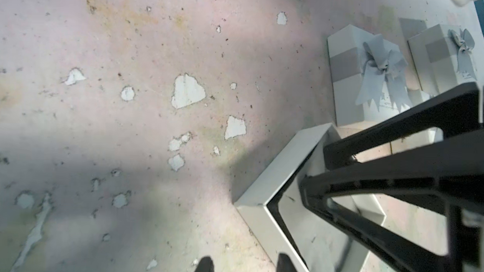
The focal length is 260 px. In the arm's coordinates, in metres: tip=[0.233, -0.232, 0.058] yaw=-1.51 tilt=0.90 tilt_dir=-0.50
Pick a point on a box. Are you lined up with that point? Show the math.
Box: at (443, 64)
Spot straight below the gripper: (196, 238)
Error right in the image: about 0.268 m
Error up in the image: about 0.143 m
Image right, in the arm's axes = (cos(yaw), sin(yaw)) = (cos(-1.51), sin(-1.51)) = (0.061, -0.998)
Image up, in the arm's axes = (-sin(yaw), cos(yaw)) = (0.998, 0.061)
Move = error right * image right + error up * image up = 0.268 * (0.061, -0.998) + 0.143 * (0.998, 0.061) = (0.159, -0.259) m
Goal = tip + move = (0.233, -0.232) + (0.159, -0.259) = (0.392, -0.491) m
Distance to move = sqrt(0.159^2 + (-0.259)^2) = 0.304 m
Lined up (within 0.02 m)? 0.304 >= 0.02, so no
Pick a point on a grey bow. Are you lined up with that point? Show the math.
Grey bow: at (384, 65)
Spot straight below the gripper: (196, 238)
Error right in the image: about 0.145 m
Error up in the image: about 0.111 m
Image right, in the arm's axes = (cos(yaw), sin(yaw)) = (cos(-1.51), sin(-1.51)) = (0.061, -0.998)
Image up, in the arm's axes = (-sin(yaw), cos(yaw)) = (0.998, 0.061)
Move = error right * image right + error up * image up = 0.145 * (0.061, -0.998) + 0.111 * (0.998, 0.061) = (0.120, -0.138) m
Goal = tip + move = (0.233, -0.232) + (0.120, -0.138) = (0.353, -0.370) m
Distance to move = sqrt(0.120^2 + (-0.138)^2) = 0.183 m
Lined up (within 0.02 m)? 0.183 >= 0.02, so no
